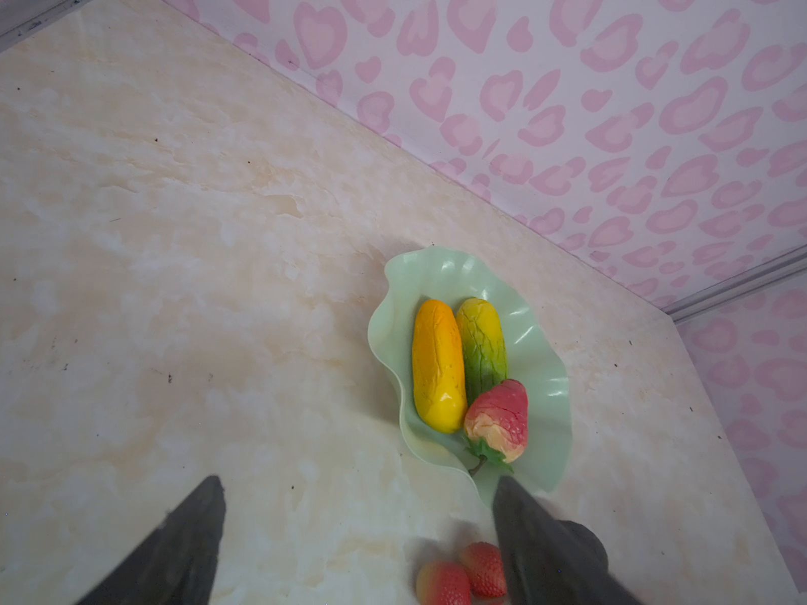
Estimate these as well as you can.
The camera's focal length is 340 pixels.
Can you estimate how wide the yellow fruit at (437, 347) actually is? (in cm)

4.6

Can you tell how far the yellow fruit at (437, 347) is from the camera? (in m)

0.311

